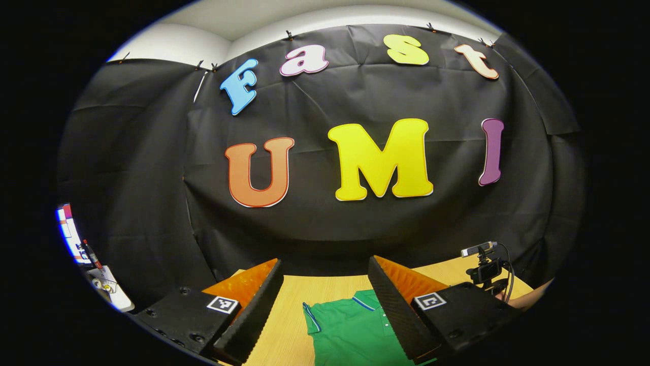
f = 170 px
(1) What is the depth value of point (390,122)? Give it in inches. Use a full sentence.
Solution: Measured from the camera, point (390,122) is 16.9 inches away.
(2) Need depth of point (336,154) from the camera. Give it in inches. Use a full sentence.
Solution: The camera is separated from point (336,154) by 19.0 inches.
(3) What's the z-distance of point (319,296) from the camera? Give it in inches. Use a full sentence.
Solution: The range from the camera to point (319,296) is 14.9 inches.
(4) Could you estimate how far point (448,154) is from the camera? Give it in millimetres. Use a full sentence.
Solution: The depth of point (448,154) is 395 millimetres.
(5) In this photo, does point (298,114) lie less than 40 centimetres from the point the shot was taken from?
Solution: no
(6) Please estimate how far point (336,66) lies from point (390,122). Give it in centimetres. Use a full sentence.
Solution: Point (336,66) and point (390,122) are 30.9 centimetres apart.
